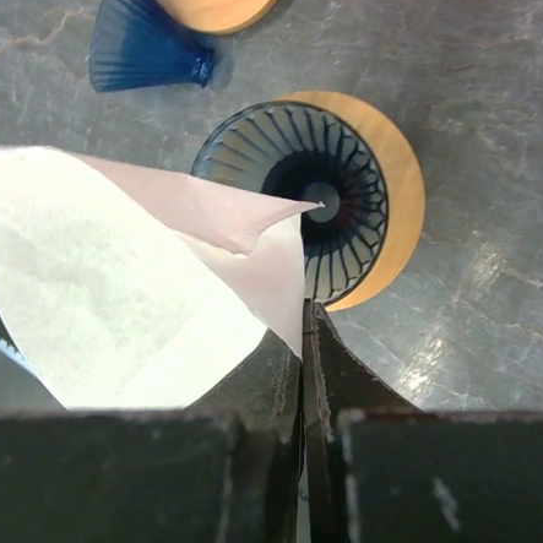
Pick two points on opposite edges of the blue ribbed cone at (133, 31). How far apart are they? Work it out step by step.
True size ≈ 7.3 cm
Edges: (93, 31), (191, 31)
Size in the image = 191 - 93 = 98 px
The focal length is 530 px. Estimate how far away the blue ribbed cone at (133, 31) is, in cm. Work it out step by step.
Depth = focal length · true size / size in the image = 530 · 7.3 / 98 = 39.5 cm
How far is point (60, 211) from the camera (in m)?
0.140
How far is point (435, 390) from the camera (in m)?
0.430
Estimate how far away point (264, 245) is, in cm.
13.2
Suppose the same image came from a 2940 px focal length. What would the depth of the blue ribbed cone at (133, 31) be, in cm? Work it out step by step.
Depth = focal length · true size / size in the image = 2940 · 7.3 / 98 = 219.0 cm
